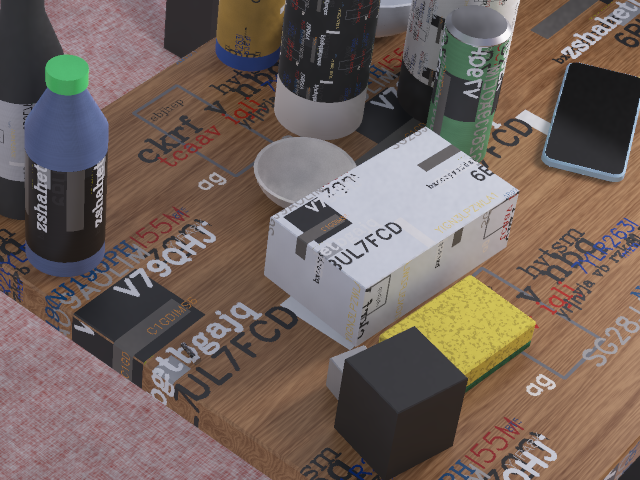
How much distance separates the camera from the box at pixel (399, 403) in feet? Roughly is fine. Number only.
4
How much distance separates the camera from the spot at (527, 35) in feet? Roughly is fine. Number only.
5
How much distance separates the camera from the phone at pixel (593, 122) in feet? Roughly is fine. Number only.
5
